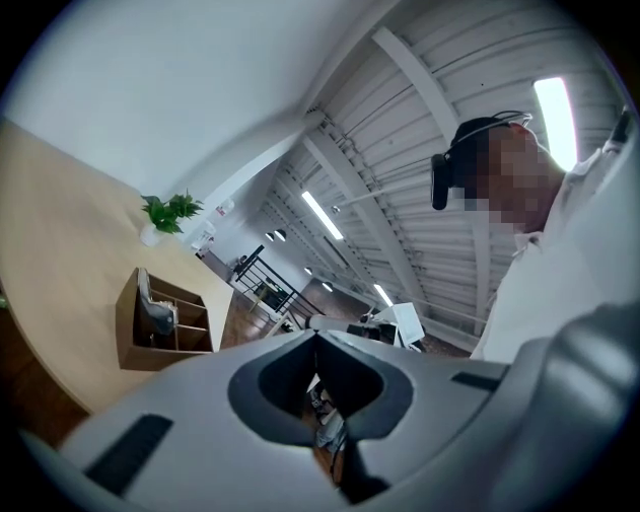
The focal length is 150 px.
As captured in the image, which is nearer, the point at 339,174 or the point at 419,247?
the point at 339,174

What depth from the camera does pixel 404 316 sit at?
0.219 metres

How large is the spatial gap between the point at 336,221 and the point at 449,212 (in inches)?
97.21

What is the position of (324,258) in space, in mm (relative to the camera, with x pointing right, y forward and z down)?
(119, 4482, 60)

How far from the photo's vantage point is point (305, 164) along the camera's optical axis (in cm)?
270.3

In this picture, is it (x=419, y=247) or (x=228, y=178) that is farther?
(x=419, y=247)

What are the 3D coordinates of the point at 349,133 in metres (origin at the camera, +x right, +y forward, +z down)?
(0.379, 1.634, -1.569)

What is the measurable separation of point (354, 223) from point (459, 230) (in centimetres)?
198.9

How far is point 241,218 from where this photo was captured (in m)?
4.001

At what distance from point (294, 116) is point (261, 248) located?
3.043m

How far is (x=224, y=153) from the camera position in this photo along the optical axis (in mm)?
1165

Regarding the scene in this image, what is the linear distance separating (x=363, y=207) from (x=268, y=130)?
5.203 feet

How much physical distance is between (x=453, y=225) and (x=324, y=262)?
3404mm

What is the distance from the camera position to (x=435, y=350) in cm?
289.5

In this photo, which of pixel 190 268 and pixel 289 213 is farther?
pixel 289 213

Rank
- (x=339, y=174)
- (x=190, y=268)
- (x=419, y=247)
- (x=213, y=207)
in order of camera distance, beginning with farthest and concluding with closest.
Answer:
(x=419, y=247) > (x=339, y=174) > (x=213, y=207) > (x=190, y=268)

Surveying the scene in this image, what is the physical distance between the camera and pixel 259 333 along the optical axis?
7.133ft

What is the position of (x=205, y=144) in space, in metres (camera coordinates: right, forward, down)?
(-0.888, 0.863, -0.868)

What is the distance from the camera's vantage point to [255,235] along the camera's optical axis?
420.9 cm

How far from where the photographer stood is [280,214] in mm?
4308

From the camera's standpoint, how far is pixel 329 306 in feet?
15.368

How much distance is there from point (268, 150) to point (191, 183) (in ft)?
2.715

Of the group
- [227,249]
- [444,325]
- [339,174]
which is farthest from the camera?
[227,249]
